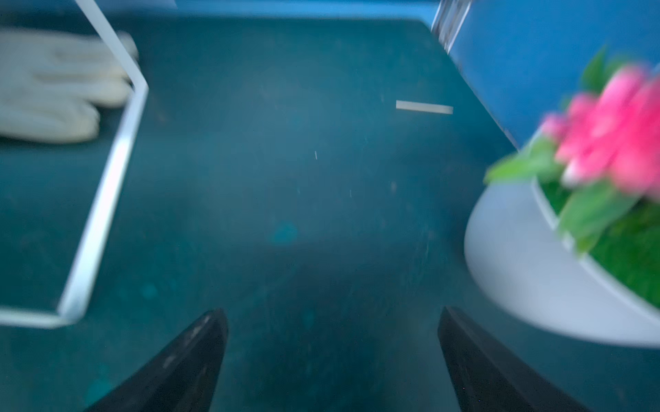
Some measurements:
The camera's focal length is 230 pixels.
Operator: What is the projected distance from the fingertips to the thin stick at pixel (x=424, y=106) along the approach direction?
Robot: 0.212 m
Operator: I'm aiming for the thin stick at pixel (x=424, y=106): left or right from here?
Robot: right
